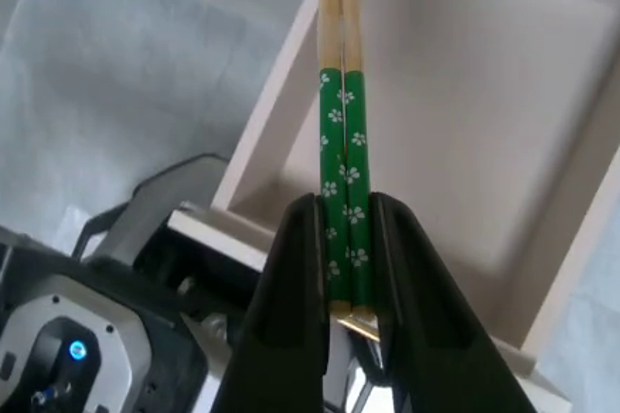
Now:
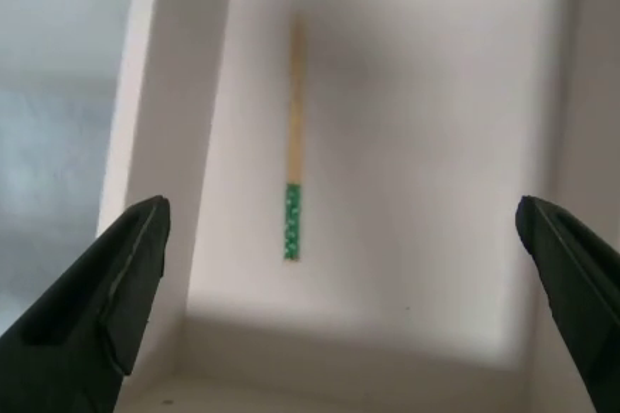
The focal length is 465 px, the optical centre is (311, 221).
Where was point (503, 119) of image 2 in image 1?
[550, 100]
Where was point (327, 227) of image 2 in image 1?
[396, 145]
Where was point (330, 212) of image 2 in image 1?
[401, 136]
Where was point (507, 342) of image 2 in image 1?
[501, 260]
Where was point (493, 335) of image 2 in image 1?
[492, 252]
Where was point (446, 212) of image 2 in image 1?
[487, 158]
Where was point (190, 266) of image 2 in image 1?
[288, 147]
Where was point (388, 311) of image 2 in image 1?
[423, 217]
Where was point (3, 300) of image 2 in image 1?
[99, 153]
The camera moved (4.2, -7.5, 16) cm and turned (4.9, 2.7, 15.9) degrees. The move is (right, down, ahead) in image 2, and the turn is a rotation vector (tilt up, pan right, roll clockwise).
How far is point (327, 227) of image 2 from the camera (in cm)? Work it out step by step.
Match in image 1: (396, 145)
Lens distortion: small
With the camera's turn undone = (396, 145) rotated by (-4.9, -2.7, -15.9) degrees = (355, 168)
Shift in y = 168 - 227 = -59 px
Pixels from centre = 168 - 221 = -53 px
Depth = (focal length * move down - pixels from centre * move ahead) / shift = (465 * (-7.5) - (-53) * 16) / (-59) = (-3487.5 - (-848)) / (-59) = -2639.5 / (-59) = 44.7 cm
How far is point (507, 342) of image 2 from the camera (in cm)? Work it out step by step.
Match in image 1: (501, 260)
Lens distortion: small
With the camera's turn undone = (501, 260) rotated by (-4.9, -2.7, -15.9) degrees = (486, 249)
Shift in y = 249 - 342 = -93 px
Pixels from centre = 249 - 221 = 28 px
Depth = (focal length * move down - pixels from centre * move ahead) / shift = (465 * (-7.5) - 28 * 16) / (-93) = (-3487.5 - 448) / (-93) = -3935.5 / (-93) = 42.3 cm
